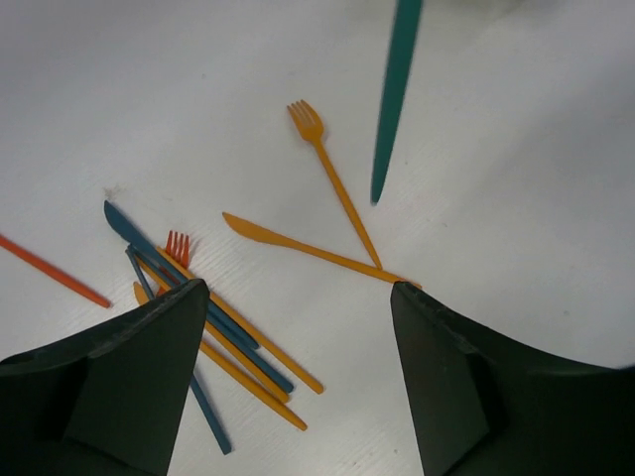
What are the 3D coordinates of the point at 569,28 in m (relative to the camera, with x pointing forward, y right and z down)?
(0.389, 0.259, -0.219)

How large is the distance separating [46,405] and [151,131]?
345 mm

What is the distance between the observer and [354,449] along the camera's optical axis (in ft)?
1.043

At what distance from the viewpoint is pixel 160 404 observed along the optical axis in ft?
0.350

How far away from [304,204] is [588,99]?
299 millimetres

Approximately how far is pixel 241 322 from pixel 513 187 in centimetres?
27.6

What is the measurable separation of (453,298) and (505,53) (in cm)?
25.2

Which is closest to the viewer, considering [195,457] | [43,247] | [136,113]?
[195,457]

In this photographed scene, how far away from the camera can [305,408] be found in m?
0.323

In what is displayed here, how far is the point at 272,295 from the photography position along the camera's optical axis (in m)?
0.338

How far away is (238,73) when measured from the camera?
14.70 inches

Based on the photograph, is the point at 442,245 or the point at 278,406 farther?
the point at 442,245

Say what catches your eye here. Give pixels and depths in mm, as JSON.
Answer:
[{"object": "white table", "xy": [516, 198], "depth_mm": 357}]

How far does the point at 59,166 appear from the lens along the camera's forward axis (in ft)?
1.162

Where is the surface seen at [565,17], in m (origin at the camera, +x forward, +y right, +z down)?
(0.391, 0.257, -0.231)

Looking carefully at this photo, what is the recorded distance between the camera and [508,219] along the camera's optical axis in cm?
35.4

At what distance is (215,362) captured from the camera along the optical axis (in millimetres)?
327

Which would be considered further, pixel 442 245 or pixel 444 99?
pixel 444 99
